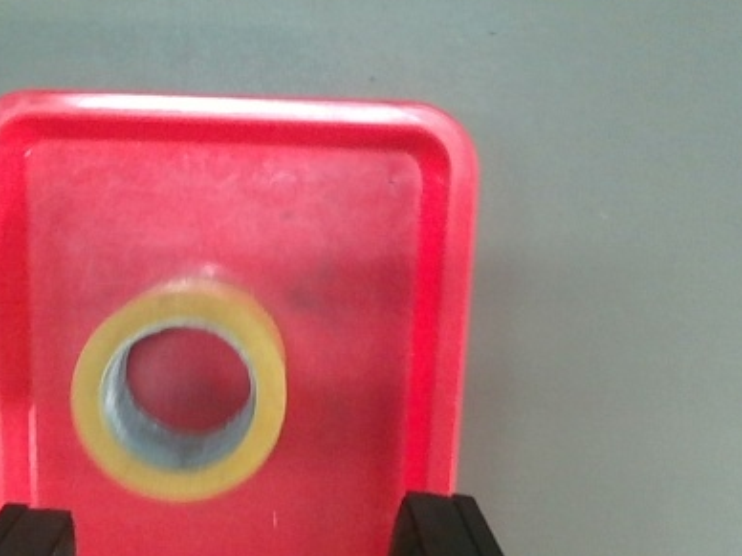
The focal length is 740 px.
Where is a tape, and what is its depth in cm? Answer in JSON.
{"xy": [182, 482], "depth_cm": 39.0}
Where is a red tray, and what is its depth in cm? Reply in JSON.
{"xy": [356, 299], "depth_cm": 42.0}
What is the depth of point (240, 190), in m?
0.410
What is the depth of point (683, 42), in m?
0.394
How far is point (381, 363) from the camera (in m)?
0.426
